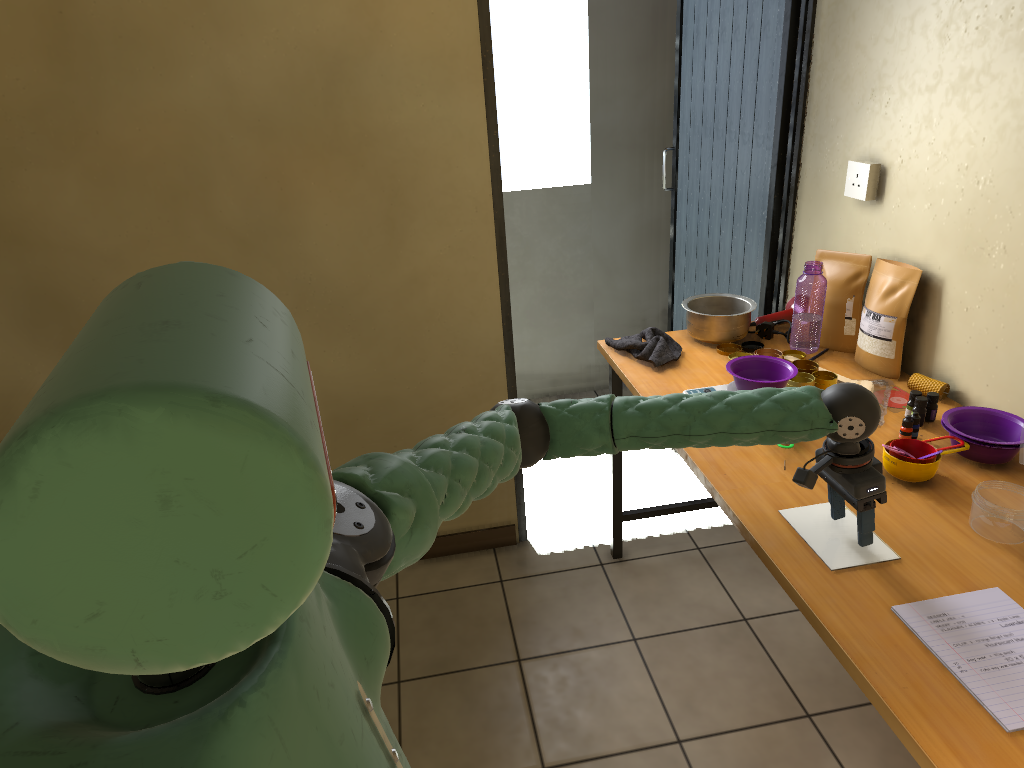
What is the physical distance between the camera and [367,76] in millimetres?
1708

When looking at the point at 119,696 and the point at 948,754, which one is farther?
the point at 948,754

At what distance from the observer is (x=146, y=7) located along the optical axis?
157.6cm

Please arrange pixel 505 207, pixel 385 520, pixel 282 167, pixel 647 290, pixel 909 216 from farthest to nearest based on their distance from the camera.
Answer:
1. pixel 647 290
2. pixel 505 207
3. pixel 282 167
4. pixel 909 216
5. pixel 385 520

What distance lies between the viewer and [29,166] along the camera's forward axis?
1.667 metres

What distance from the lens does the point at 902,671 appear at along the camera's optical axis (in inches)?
34.44

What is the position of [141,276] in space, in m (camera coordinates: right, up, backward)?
(-0.192, 0.056, -0.356)

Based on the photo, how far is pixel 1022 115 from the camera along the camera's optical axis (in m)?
1.262

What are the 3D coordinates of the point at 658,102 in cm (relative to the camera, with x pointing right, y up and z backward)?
(61.9, 119.0, -290.5)

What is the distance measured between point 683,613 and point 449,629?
2.252ft

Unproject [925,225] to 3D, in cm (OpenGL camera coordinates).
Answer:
(92.3, 35.4, -153.4)

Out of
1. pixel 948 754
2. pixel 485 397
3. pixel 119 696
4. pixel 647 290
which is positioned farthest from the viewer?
pixel 647 290

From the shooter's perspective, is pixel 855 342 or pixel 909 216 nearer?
pixel 909 216

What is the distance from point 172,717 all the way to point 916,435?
4.666 feet

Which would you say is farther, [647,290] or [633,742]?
[647,290]

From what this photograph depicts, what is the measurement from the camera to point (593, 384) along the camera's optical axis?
3398mm

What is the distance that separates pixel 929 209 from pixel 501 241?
1.038m

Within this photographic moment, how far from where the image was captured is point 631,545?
2306 mm

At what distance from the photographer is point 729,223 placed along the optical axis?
240.7 cm

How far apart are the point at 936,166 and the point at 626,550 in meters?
1.406

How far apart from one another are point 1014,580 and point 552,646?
1.200 meters

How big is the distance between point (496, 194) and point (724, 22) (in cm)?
106.9

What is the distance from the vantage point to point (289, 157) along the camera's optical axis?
5.752ft
